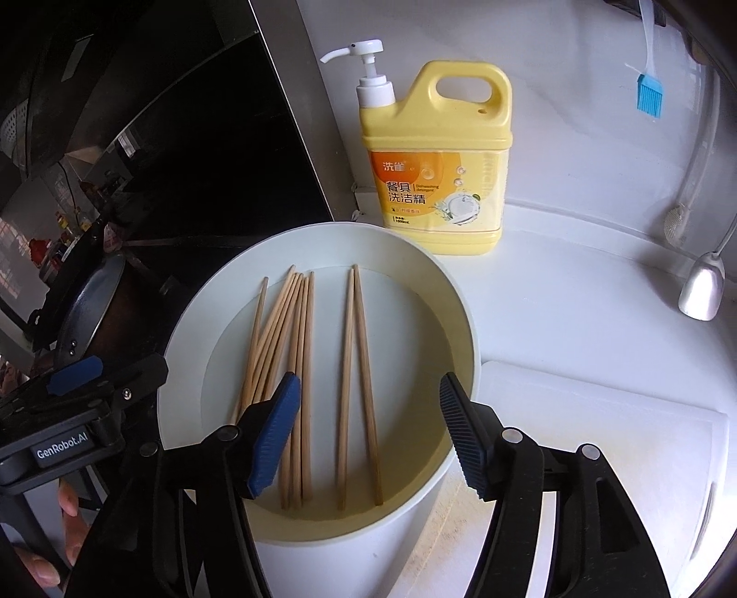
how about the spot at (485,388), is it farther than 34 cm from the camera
no
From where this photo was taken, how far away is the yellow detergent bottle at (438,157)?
21.6 cm
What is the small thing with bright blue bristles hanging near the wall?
It is a small blue kitchen brush.
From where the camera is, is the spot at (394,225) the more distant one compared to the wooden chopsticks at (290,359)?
yes
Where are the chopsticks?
In the round, pale basin
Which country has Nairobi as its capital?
Nairobi is the capital of Kenya.
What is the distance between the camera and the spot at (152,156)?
30.9 cm
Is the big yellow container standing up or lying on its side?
It is standing upright.
